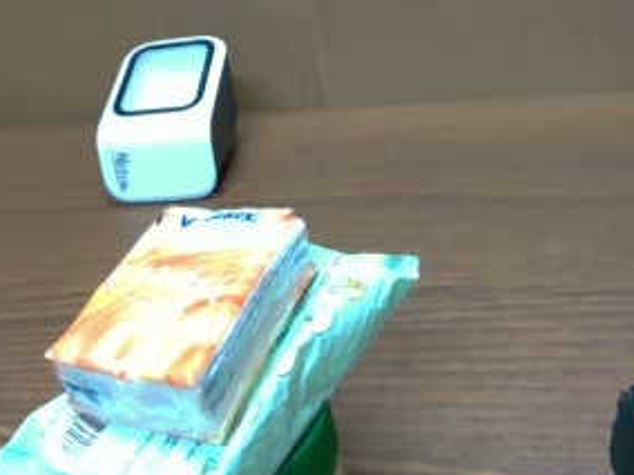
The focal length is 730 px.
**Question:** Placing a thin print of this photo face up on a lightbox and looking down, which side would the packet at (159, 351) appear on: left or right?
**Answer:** left

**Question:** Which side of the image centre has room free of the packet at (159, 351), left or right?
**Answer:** right

